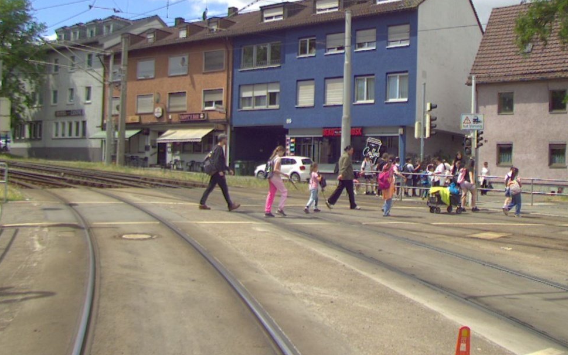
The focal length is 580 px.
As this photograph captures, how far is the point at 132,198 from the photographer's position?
1532 centimetres

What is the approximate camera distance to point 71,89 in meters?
54.6

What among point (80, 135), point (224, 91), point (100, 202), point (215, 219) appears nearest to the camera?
point (215, 219)

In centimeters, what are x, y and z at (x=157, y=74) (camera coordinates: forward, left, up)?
(4675, 1013, 799)

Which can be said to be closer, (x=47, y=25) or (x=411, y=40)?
(x=411, y=40)

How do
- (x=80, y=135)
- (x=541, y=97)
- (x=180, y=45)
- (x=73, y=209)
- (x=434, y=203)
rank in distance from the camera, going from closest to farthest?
(x=73, y=209) < (x=434, y=203) < (x=541, y=97) < (x=180, y=45) < (x=80, y=135)

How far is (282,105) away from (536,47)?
16251 mm

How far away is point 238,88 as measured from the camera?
4131 centimetres

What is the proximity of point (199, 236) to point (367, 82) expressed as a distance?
2729 cm

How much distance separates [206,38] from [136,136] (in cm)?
1050

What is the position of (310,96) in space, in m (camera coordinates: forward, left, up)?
(37.42, -1.75, 5.04)

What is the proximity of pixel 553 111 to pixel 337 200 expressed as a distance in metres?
16.4

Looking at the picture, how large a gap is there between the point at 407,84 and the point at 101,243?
27.6 m

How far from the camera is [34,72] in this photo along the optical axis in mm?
54290

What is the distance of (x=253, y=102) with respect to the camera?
134 ft

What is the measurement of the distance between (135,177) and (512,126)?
18.9 metres

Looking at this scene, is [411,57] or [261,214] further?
[411,57]

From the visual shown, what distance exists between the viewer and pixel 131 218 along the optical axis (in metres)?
11.3

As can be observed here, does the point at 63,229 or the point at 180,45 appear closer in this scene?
the point at 63,229

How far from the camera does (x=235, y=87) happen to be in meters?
41.5

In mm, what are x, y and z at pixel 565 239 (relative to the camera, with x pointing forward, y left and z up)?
(10550, -5165, -1085)

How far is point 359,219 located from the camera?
12528 mm

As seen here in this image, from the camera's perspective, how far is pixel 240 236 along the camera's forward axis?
9513 mm
